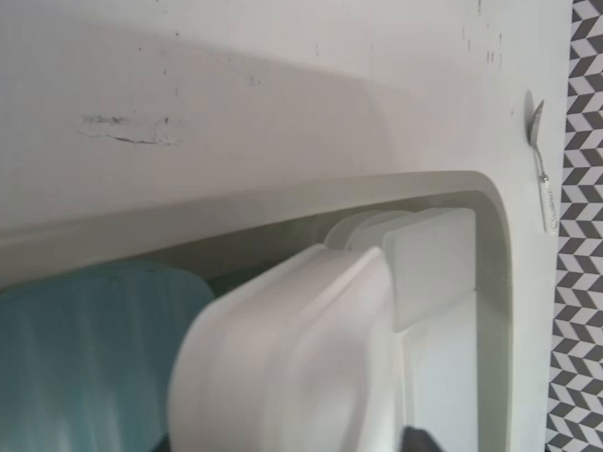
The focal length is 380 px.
Q1. From where this photo was taken, how far away is the spot at pixel (119,2)?
A1. It's about 12.5 cm away.

Q2. What is the depth value of the spot at pixel (480,124)?
A2. Roughly 37.1 cm from the viewpoint.

Q3. Not the pixel distance, the real one: how far is the spot at pixel (480,124) from the spot at pixel (119,2)?
A3. Best guess: 33.5 cm.

Q4. The spot at pixel (167,47) further away than the spot at pixel (388,7)? Write 1 for yes and 0 for no.
A4. 0

